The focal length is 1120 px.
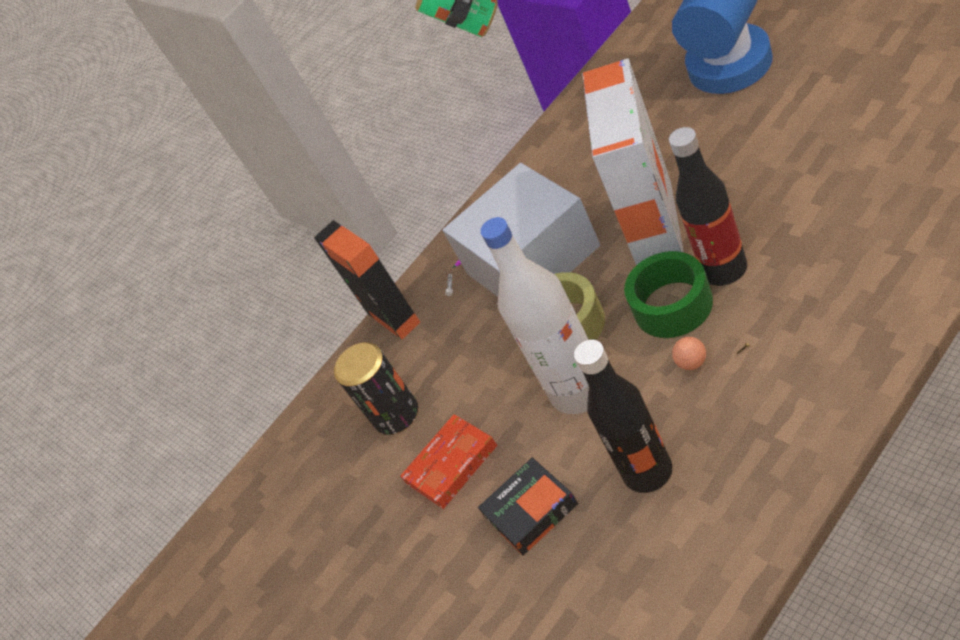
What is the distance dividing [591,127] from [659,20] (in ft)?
1.760

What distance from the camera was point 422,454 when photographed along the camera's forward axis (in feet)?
4.566

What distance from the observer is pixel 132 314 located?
324.3 cm

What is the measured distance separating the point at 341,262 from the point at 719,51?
24.01 inches

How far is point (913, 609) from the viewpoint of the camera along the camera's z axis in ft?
6.298

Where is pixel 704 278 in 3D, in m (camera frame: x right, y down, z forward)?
(0.274, -0.051, 1.366)

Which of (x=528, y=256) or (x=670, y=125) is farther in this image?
(x=670, y=125)

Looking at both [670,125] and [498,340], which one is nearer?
[498,340]

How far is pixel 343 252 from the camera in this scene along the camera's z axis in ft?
4.774

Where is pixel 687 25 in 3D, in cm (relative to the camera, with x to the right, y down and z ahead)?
(29.0, -41.2, 156.5)

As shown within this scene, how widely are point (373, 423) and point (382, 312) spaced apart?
16.2 centimetres

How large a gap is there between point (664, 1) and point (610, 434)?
0.918 m

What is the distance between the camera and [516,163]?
5.591 ft

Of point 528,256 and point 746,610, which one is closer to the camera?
point 746,610

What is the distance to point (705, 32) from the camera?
1.560m

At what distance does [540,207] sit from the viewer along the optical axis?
4.856ft

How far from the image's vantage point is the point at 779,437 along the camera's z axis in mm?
1248
